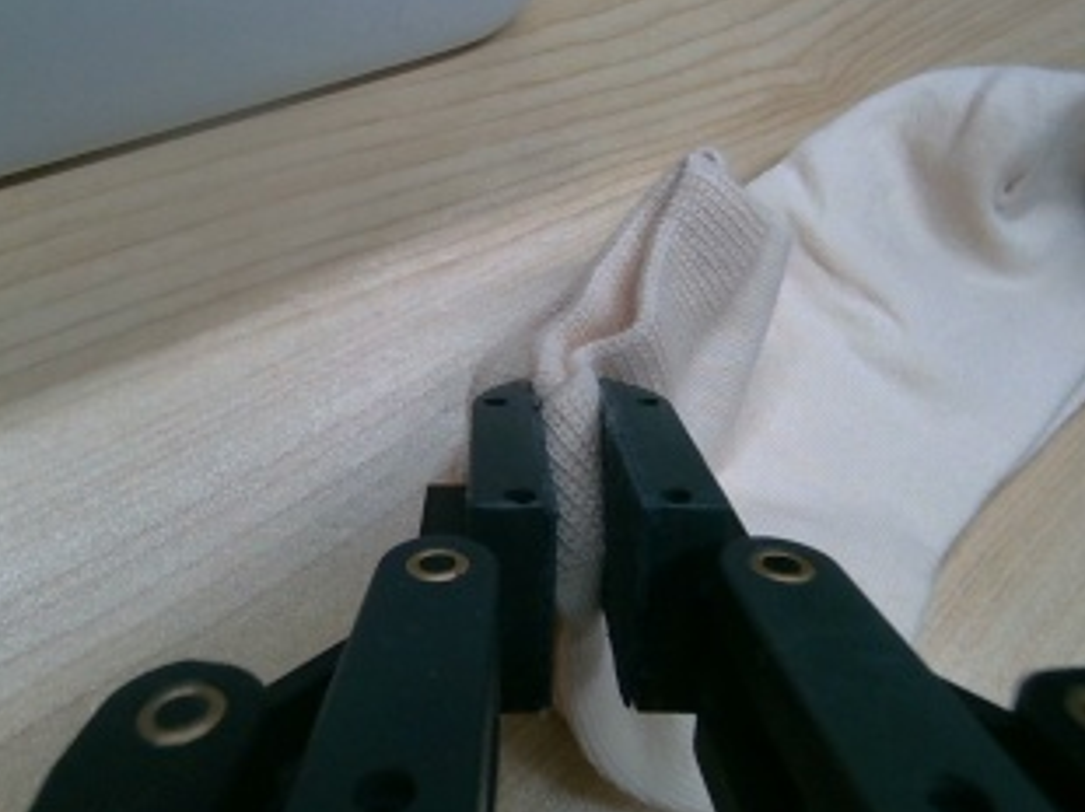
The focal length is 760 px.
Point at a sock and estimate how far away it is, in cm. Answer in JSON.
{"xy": [880, 309], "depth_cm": 15.3}
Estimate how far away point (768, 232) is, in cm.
13.0
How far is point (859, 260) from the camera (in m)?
0.158
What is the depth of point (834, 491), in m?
0.120
